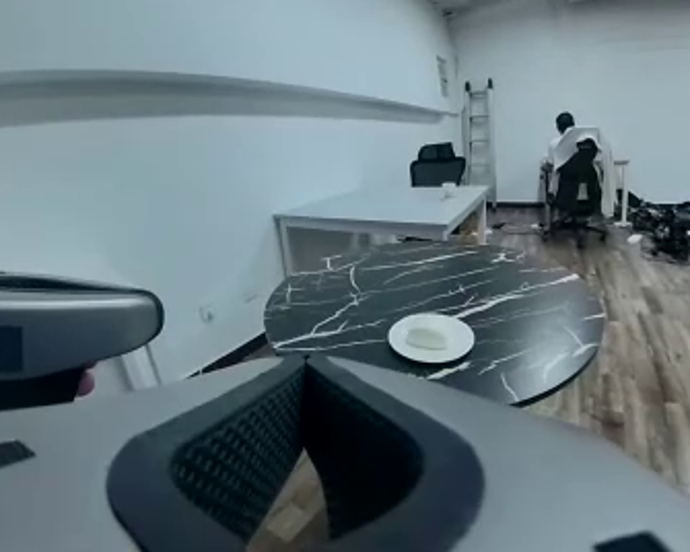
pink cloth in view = false
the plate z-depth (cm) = 55
